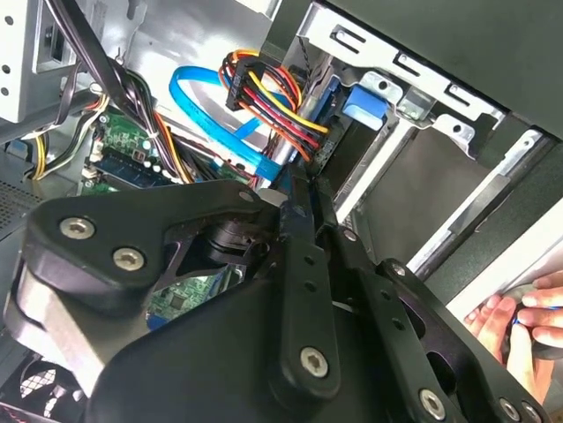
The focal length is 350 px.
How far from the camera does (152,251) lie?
7.3cm

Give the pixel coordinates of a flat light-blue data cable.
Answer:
[205, 119]

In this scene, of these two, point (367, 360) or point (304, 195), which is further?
point (304, 195)

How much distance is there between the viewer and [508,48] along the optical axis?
114 mm

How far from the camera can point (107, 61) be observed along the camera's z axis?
0.592ft

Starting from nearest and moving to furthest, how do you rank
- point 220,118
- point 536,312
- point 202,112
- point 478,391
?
point 478,391 < point 202,112 < point 220,118 < point 536,312

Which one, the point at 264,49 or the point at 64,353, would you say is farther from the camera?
the point at 264,49

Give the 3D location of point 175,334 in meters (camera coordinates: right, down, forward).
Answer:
(-0.019, 0.022, 0.063)

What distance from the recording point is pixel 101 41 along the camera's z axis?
0.23 metres

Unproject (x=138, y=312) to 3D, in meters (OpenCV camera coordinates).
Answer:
(-0.029, 0.020, 0.069)

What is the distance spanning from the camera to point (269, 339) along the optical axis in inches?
2.71

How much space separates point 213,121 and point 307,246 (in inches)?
3.54

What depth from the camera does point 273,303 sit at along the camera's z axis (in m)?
0.08

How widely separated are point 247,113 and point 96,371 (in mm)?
272

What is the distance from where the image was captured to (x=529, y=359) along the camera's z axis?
345 mm

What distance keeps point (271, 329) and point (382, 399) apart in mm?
26

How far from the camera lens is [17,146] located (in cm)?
33.5

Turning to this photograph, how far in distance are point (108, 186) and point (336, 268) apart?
0.29 meters
